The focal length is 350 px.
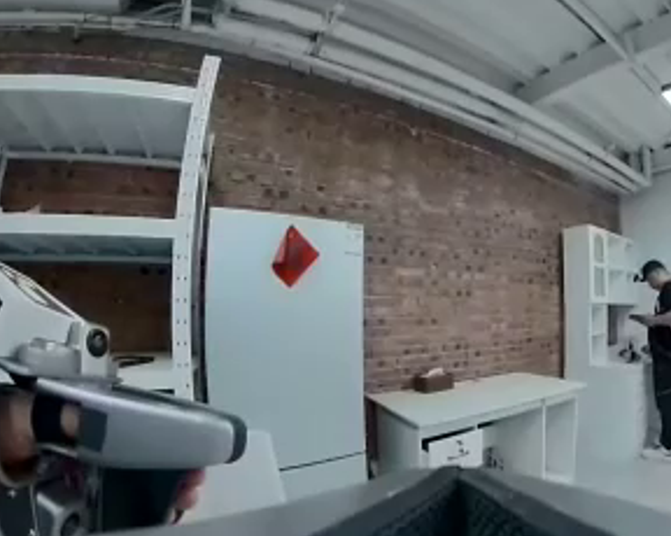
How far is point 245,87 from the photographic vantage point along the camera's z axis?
177.8cm

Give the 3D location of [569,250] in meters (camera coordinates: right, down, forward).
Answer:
(1.781, -0.171, 2.311)

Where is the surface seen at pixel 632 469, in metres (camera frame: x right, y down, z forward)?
(1.910, 1.401, 1.562)

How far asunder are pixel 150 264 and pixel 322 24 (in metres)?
1.255

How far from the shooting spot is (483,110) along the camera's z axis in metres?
1.969

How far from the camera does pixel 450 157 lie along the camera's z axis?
2.142 metres

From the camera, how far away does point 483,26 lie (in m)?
1.724

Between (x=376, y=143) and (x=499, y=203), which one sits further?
(x=499, y=203)

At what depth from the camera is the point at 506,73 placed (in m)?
2.078

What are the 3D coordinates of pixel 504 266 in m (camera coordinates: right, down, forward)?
(1.132, -0.022, 2.205)

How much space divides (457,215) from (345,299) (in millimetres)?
1221

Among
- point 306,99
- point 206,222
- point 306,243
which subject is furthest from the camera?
point 306,99

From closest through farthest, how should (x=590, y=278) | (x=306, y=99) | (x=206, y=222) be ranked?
1. (x=206, y=222)
2. (x=306, y=99)
3. (x=590, y=278)

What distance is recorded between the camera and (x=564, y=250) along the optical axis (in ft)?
7.711

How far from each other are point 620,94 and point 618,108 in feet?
0.623

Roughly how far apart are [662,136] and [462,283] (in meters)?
2.482

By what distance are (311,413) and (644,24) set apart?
2551 mm

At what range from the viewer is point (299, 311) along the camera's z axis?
1184mm

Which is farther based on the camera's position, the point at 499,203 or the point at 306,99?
the point at 499,203

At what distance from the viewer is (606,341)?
7.080 ft

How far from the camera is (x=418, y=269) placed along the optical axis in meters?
2.001

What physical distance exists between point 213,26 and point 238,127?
476mm

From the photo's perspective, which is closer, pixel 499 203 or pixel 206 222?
pixel 206 222
